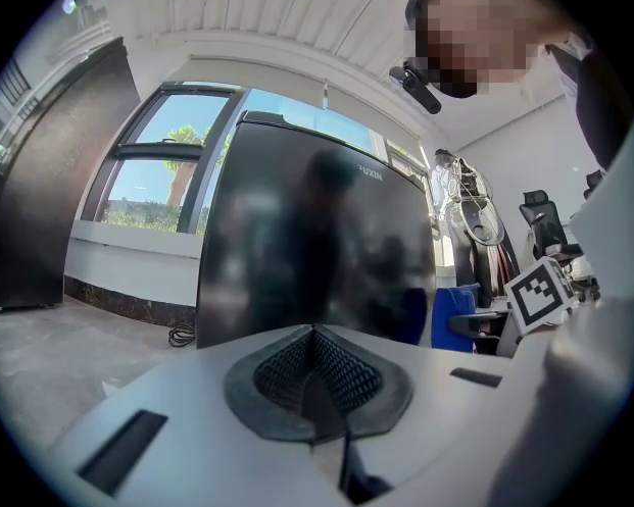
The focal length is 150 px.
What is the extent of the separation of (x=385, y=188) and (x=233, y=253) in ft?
0.807

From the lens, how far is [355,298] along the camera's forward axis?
0.187 metres

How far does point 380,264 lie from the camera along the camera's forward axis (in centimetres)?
21.1

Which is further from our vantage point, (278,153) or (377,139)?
(377,139)

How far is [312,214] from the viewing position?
17.8cm

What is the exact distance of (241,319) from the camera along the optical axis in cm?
13.5

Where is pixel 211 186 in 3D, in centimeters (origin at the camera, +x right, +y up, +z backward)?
(-71.9, 46.1, -87.8)

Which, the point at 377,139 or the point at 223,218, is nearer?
the point at 223,218

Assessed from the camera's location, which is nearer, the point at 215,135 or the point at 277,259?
the point at 277,259

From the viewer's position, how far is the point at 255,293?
0.144m

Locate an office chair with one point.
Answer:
(547,227)

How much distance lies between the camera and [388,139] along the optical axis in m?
1.614

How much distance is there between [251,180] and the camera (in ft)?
0.509

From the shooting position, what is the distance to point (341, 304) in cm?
17.8

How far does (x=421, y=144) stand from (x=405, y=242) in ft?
10.105

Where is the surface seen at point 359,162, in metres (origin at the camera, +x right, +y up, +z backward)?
(0.069, 0.145, -0.220)

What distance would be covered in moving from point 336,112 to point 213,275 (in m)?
1.973

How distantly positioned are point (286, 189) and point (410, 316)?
274 millimetres
